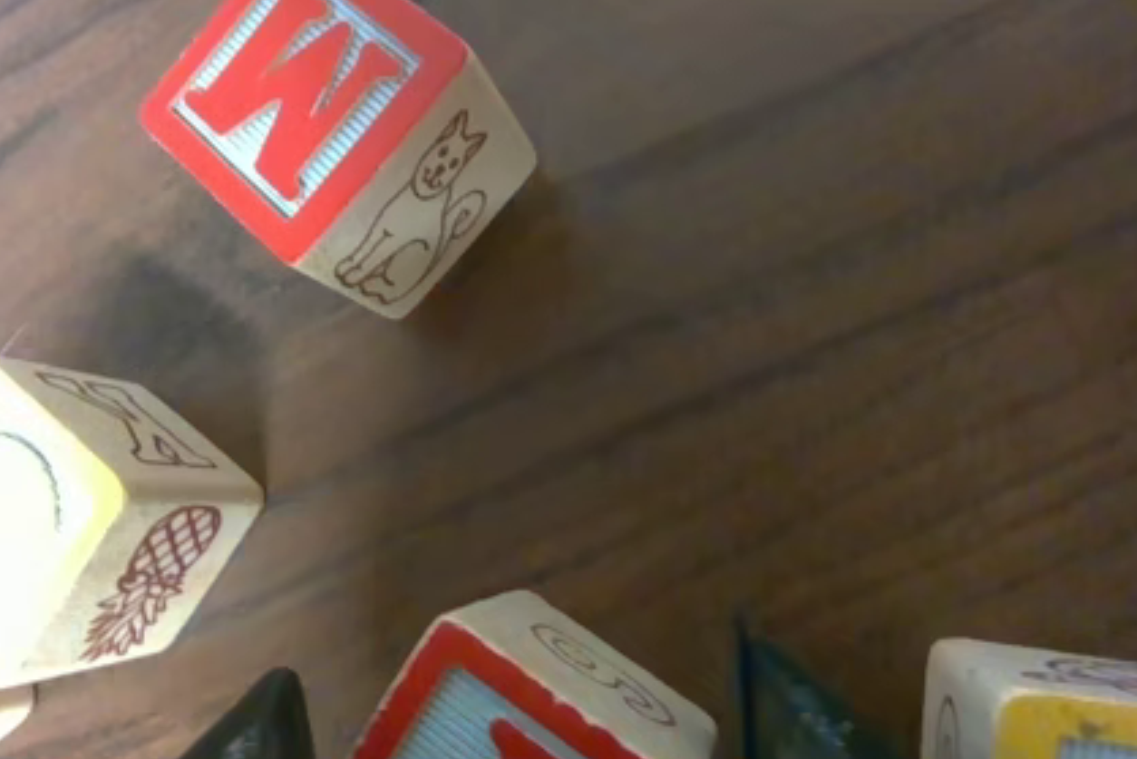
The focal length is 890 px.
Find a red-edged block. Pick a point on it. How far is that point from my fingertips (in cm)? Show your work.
Where the fingertips would meet: pixel (495, 739), depth ≈ 9.5 cm
Red-edged block: pixel (316, 96), depth ≈ 9.5 cm
Ahead = object depth − fingertip depth = 9.5 − 9.5 = 0.0 cm
Right of the fingertips ≈ -1.9 cm
Down from the fingertips ≈ -6.9 cm
Total distance = √(ahead² + right² + down²) = √(0.0² + (-1.9)² + (-6.9)²) = 7.2 cm
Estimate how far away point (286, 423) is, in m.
0.13
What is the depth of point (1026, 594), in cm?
9.8
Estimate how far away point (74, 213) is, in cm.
14.1
